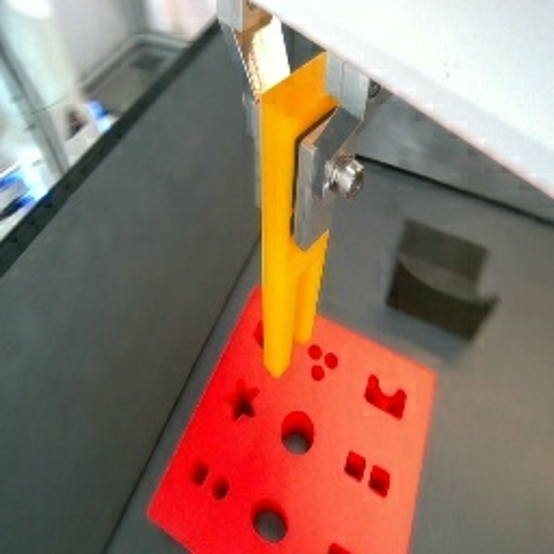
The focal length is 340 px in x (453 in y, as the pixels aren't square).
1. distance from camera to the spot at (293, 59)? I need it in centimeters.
The camera is 65.6 cm from the spot at (293, 59).
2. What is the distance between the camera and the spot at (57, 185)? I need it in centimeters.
Estimated at 37.5 cm.
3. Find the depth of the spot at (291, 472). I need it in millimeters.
Close to 336 mm.
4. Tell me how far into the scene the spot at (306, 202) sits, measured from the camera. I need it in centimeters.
About 12.5 cm.
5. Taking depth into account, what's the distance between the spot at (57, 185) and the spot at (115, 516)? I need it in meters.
Around 0.280 m, point to point.
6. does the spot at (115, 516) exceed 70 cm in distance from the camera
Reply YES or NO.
NO.
